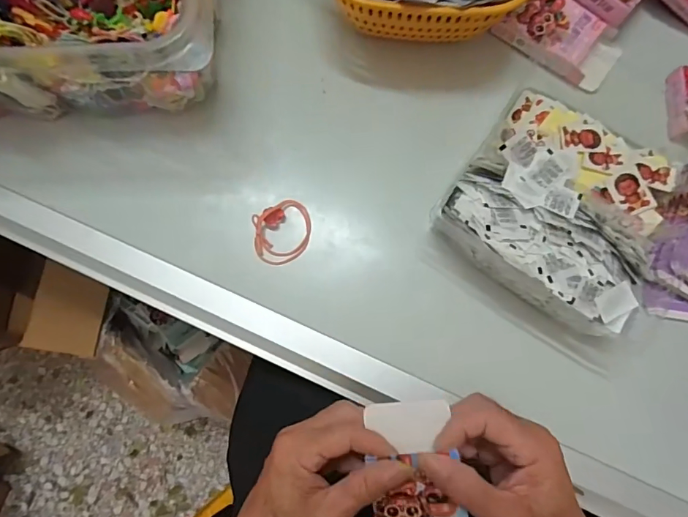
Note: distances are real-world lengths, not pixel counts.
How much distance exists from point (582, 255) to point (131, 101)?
0.41 metres

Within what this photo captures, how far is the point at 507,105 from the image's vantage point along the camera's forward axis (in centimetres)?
42.5

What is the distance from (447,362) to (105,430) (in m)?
0.84

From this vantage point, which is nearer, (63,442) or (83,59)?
(83,59)

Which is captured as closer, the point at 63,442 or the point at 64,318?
the point at 64,318

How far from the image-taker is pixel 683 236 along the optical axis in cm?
37.0

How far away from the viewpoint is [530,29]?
0.42 metres

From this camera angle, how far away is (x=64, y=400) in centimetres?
100.4

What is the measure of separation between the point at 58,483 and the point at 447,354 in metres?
0.95

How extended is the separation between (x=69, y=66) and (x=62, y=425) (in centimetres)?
94.0

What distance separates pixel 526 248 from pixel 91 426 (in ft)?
3.44

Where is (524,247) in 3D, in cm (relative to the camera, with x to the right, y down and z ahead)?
(14.1, -0.8, 33.9)

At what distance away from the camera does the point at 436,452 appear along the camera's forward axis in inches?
11.90

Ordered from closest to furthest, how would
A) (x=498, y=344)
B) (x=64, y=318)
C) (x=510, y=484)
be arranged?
1. (x=510, y=484)
2. (x=498, y=344)
3. (x=64, y=318)

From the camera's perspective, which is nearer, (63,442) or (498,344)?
(498,344)

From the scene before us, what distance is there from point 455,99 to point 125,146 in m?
0.33

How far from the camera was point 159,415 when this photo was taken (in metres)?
0.77

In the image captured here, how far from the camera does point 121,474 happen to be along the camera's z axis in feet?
3.21

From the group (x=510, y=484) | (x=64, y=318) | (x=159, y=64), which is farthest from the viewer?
(x=64, y=318)

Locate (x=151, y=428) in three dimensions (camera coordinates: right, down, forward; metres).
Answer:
(-0.443, 0.392, 1.003)

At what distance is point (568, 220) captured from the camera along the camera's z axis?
34.8cm

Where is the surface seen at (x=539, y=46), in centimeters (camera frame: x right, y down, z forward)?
(18.7, -20.2, 41.5)

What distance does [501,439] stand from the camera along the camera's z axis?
11.55 inches
